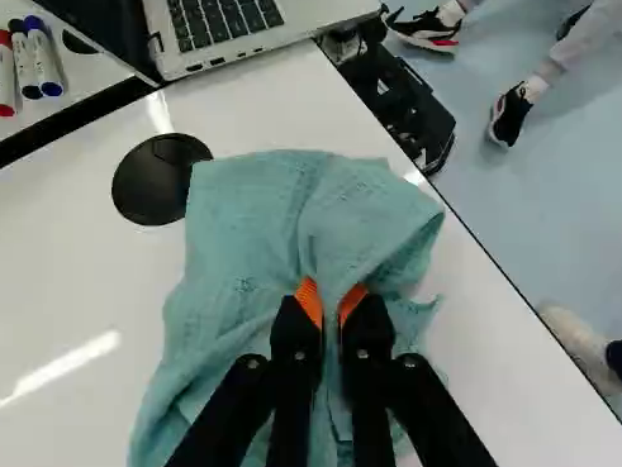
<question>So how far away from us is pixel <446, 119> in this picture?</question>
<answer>Close to 101.1 cm.</answer>
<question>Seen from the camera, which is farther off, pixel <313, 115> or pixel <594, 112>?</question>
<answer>Pixel <594, 112> is further.</answer>
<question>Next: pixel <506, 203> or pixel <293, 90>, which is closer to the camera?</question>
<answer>That would be pixel <293, 90>.</answer>
